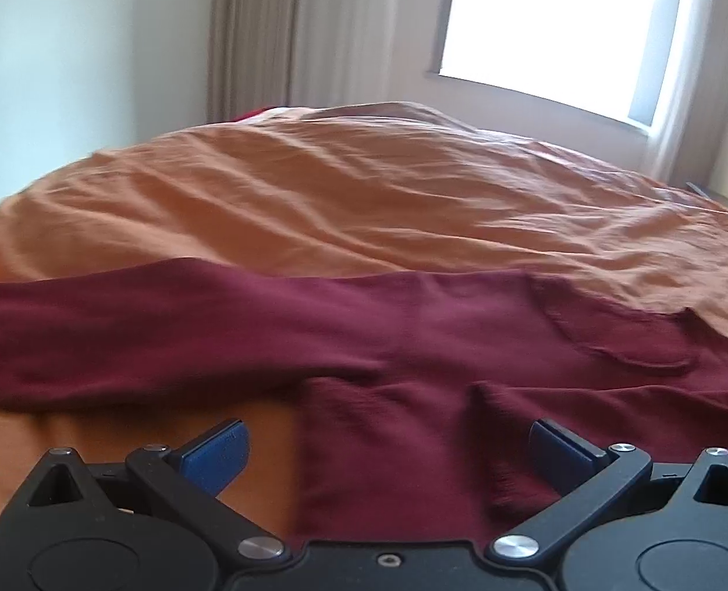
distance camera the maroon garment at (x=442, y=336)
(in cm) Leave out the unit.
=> 29.3
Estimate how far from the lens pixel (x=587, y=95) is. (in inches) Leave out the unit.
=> 94.4
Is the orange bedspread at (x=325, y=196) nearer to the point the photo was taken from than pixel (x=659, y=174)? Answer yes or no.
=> Yes
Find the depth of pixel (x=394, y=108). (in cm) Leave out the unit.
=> 65.9
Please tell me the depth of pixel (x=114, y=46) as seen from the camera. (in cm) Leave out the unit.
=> 151.5
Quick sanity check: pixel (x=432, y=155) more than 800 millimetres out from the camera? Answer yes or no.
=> No
